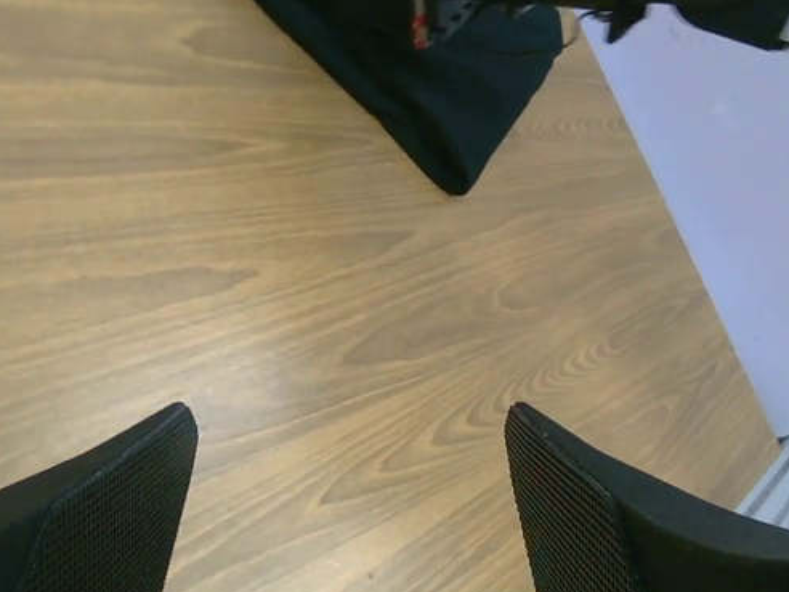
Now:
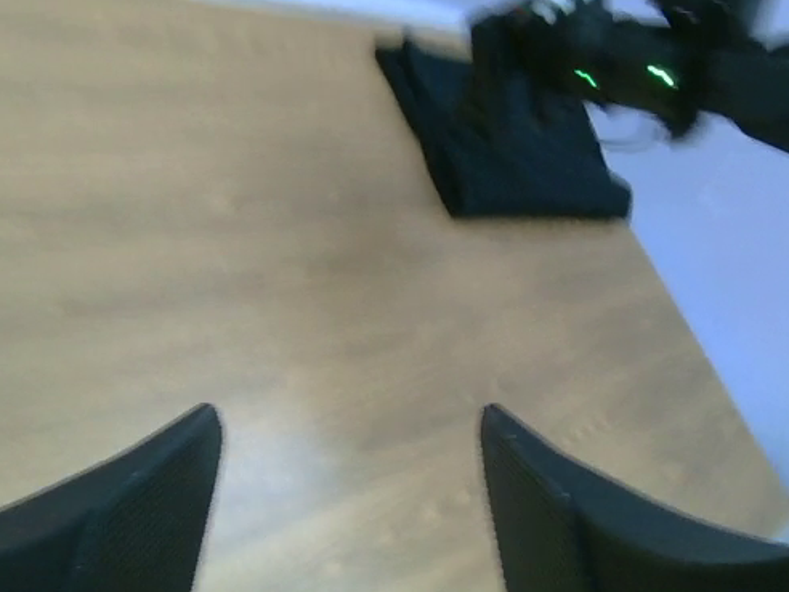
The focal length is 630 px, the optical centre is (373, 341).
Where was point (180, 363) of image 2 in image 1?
[127, 242]
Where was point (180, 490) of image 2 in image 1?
on the gripper
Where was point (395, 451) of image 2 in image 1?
[389, 367]
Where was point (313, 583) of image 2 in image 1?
[294, 522]
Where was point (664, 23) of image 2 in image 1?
moved
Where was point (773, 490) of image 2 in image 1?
[761, 426]
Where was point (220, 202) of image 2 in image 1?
[180, 45]
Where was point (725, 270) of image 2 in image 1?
[734, 191]
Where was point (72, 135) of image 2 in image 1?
out of view
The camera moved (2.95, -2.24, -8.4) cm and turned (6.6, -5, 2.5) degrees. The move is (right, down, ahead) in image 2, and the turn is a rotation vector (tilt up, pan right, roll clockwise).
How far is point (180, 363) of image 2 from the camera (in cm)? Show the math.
In image 1: (127, 242)
Lens distortion: small
With the camera's turn undone = (127, 242) rotated by (-6.6, 5, -2.5) degrees = (188, 326)
Parallax in y = 326 - 363 = -37 px
Pixels from centre = 326 - 341 = -15 px
Depth = (focal length * move down - pixels from centre * move ahead) / parallax = (630 * (-2.24) - (-15) * (-8.4)) / (-37) = (-1411.2 - 126) / (-37) = -1537.2 / (-37) = 41.5 cm
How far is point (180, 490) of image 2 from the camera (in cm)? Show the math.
In image 1: it moves with the camera, so can't triangulate
Depth by eye: about 11.8 cm
